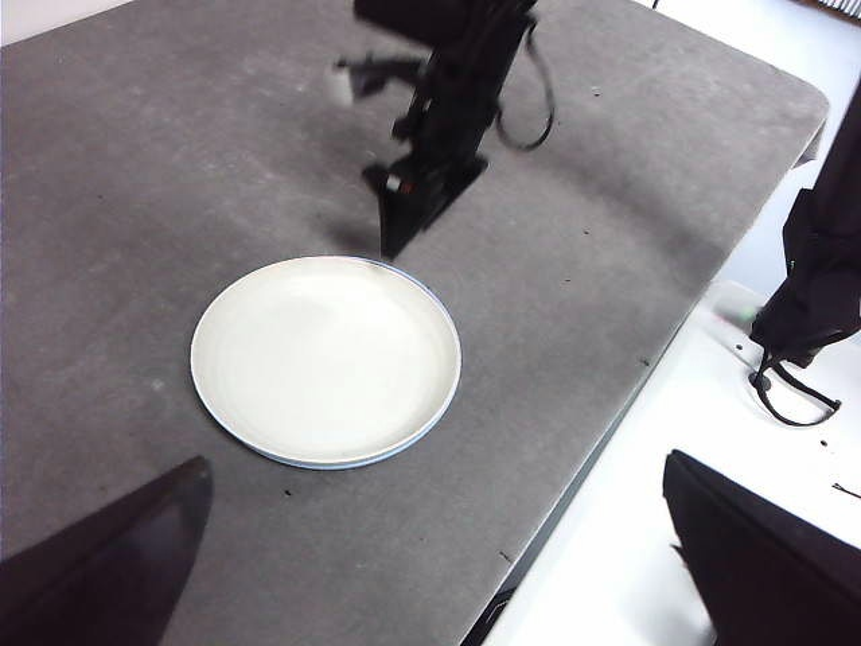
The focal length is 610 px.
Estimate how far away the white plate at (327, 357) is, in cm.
47.8
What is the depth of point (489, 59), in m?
0.437
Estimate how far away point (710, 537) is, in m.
0.103
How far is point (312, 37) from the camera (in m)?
0.792
